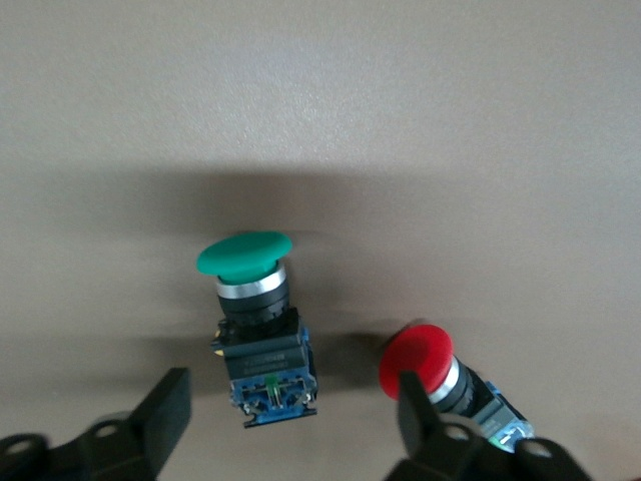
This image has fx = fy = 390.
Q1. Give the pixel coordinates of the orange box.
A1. I can't find the orange box in this picture.

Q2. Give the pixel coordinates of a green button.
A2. column 252, row 315

